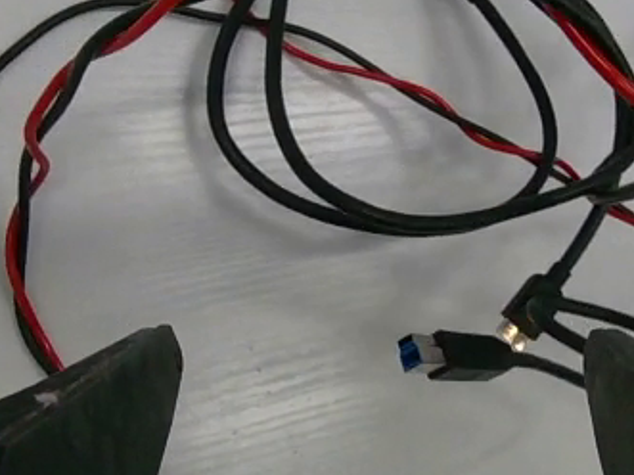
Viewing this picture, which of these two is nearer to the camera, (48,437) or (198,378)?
(48,437)

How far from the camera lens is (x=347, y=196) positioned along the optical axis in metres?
0.27

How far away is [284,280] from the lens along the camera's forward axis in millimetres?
275

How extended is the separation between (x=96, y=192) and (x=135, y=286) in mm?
32

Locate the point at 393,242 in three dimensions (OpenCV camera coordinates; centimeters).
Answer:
(3.1, 0.2, 29.4)

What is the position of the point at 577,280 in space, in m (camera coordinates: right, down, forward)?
(0.121, 0.020, 0.337)

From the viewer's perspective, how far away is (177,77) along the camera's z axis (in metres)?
0.26

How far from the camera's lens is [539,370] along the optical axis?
325 mm

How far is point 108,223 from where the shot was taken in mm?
249

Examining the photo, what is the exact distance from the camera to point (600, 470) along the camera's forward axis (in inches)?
13.60

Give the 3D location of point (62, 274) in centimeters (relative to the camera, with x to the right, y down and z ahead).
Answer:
(-7.8, 1.2, 24.3)

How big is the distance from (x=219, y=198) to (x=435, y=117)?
96 millimetres

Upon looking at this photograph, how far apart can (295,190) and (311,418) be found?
0.08m

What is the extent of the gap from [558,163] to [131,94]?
18.5 centimetres

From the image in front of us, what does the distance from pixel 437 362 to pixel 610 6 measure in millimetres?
213

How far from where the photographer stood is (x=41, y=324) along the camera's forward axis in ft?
0.79

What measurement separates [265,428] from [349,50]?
0.468 feet

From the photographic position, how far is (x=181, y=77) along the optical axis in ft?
0.85

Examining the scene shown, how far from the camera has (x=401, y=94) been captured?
29.6 cm

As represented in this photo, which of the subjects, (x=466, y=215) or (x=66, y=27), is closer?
(x=66, y=27)

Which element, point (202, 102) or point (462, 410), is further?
point (462, 410)

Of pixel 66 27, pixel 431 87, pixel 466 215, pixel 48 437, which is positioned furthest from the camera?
pixel 431 87

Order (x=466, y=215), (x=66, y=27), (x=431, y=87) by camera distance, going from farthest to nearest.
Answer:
(x=431, y=87) > (x=466, y=215) > (x=66, y=27)
